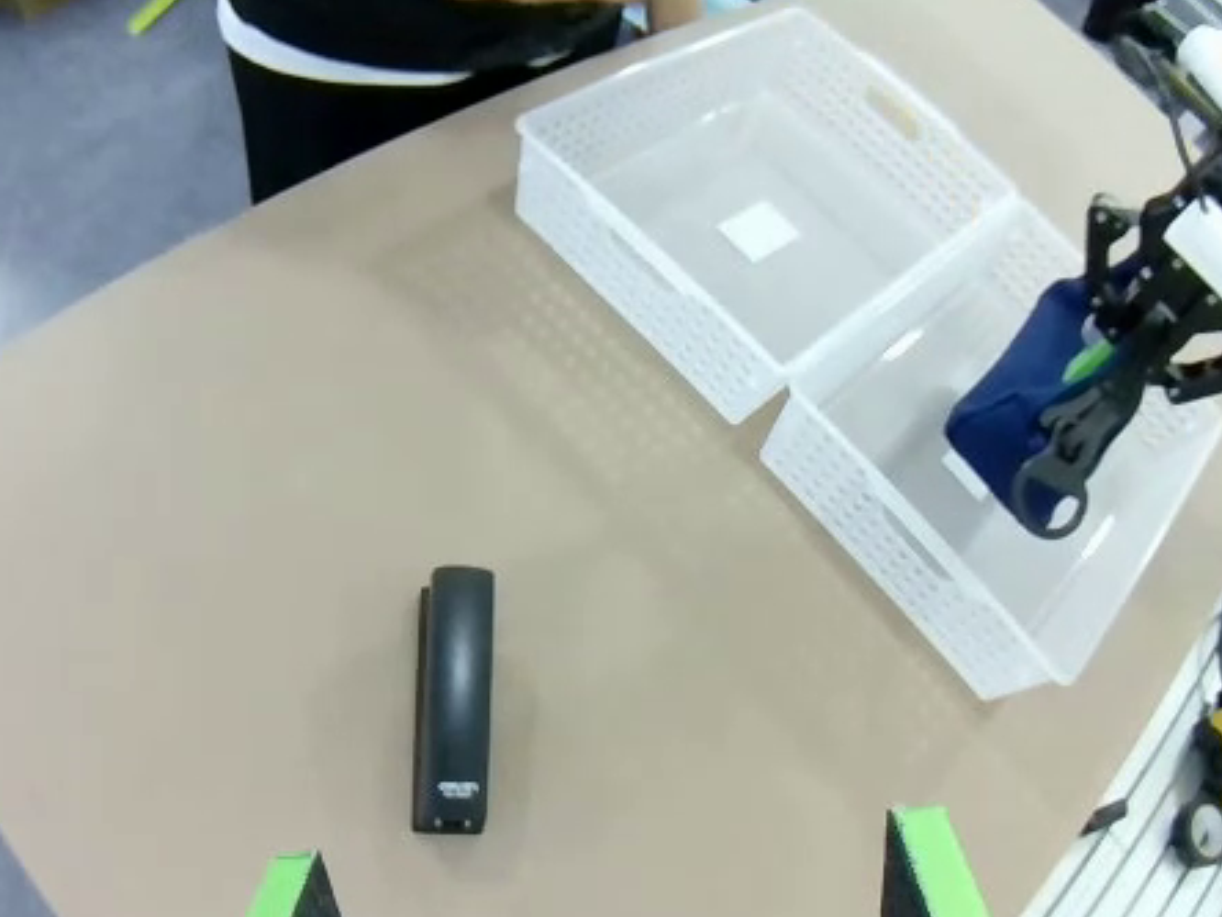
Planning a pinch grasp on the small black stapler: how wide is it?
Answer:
1.3 in
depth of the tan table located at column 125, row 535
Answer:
18.7 in
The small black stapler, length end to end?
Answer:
4.6 in
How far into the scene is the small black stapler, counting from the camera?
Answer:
16.6 in
